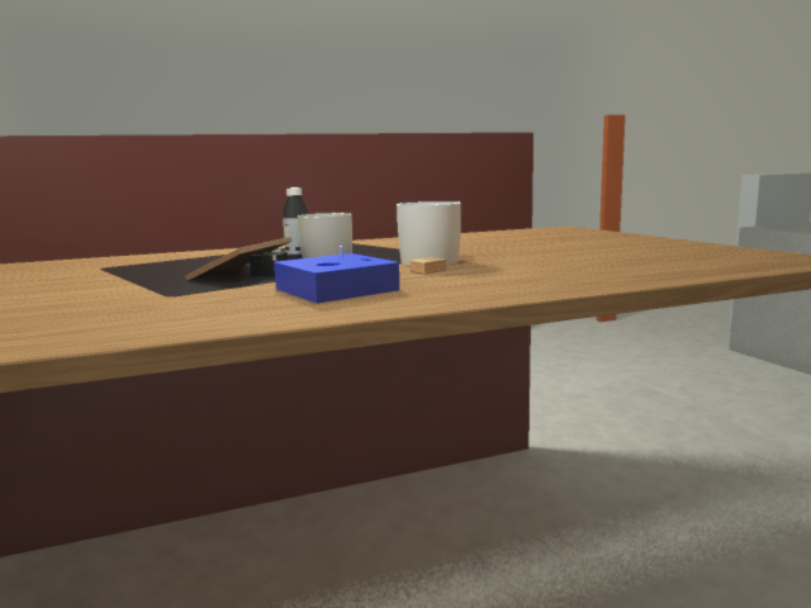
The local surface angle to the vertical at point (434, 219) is 1 deg.
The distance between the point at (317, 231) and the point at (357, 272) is 309mm.
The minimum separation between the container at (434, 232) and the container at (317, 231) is 90mm.
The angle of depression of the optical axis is 12 deg.
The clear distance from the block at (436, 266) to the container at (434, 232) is 23mm.
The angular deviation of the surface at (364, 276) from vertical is 0 deg.
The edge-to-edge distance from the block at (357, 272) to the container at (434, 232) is 152mm.
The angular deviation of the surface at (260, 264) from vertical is 0 deg.
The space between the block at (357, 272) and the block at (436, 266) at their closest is 107mm.
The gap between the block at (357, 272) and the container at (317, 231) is 149mm.
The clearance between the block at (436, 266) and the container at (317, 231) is 162mm.
